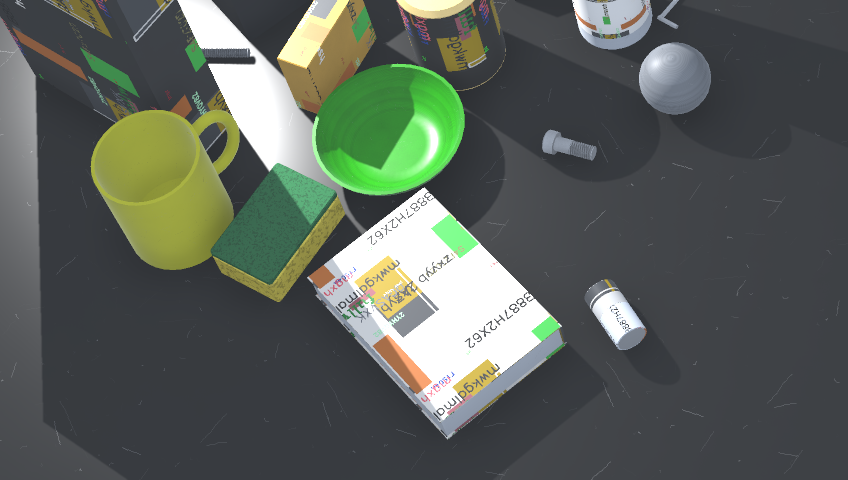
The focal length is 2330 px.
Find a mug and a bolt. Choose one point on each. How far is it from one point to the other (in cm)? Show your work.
Mug: at (155, 169), depth ≈ 190.1 cm
Bolt: at (566, 146), depth ≈ 184.7 cm
Gap across the image ≈ 33.3 cm
Depth gap = 190.1 - 184.7 = 5.4 cm
Distance = √(gap across the image² + depth gap²) = √(33.3² + 5.4²) = 33.7 cm
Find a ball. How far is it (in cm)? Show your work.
Pixel: (674, 78)
Opposite edges: (659, 110), (690, 46)
Size in pixels = √((690 - 659)² + (110 - 46)²) = 71 px
True size ≈ 5.5 cm
Depth = focal length × true size / size in pixels = 2330 × 5.5 / 71 = 180.5 cm
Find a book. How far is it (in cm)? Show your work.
Pixel: (437, 312)
Opposite edges: (379, 363), (494, 258)
Size in pixels = √((494 - 379)² + (363 - 258)²) = 156 px
True size ≈ 12.1 cm
Depth = focal length × true size / size in pixels = 2330 × 12.1 / 156 = 180.7 cm
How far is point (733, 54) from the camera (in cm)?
187.8
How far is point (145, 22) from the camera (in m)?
1.780
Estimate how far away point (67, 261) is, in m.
1.903
